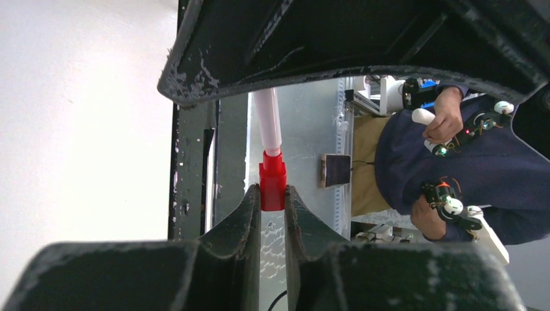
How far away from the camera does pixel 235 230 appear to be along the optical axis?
0.086 metres

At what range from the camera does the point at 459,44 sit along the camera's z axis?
7.8 cm

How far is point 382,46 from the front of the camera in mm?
86

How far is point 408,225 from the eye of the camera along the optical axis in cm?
91.7

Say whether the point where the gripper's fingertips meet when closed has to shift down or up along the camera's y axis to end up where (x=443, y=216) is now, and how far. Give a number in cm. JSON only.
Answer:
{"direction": "down", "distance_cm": 13.5}

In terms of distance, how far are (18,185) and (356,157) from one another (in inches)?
32.82

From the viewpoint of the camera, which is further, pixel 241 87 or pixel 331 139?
pixel 331 139

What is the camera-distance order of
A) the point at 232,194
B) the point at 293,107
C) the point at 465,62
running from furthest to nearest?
the point at 293,107 > the point at 232,194 > the point at 465,62

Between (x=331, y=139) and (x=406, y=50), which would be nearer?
(x=406, y=50)

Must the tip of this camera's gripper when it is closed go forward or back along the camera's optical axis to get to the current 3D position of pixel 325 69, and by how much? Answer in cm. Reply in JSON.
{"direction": "back", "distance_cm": 5.9}

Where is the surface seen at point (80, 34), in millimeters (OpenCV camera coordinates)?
(-170, -106, 239)

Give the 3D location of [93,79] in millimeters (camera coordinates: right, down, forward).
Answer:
(-165, -70, 248)

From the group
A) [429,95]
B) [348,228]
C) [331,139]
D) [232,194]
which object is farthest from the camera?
[429,95]

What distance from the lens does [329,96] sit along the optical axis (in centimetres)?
65.6

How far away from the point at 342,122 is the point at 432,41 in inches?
25.86

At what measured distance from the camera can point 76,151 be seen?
0.785ft

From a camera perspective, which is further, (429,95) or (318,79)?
(429,95)

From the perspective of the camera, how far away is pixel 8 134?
20.4cm

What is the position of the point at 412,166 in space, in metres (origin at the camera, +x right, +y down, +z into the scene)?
(0.400, 0.030, 0.818)

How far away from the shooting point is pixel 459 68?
81mm

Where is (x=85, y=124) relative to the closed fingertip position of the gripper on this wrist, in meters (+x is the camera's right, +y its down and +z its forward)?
(-0.168, -0.046, 0.095)

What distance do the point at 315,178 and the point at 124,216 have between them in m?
0.407

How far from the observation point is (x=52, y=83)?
22.4cm

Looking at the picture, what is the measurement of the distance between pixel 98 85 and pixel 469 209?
84.1 cm

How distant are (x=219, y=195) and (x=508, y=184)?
768 millimetres

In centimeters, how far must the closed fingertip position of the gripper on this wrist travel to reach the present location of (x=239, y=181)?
26.1

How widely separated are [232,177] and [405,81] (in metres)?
0.725
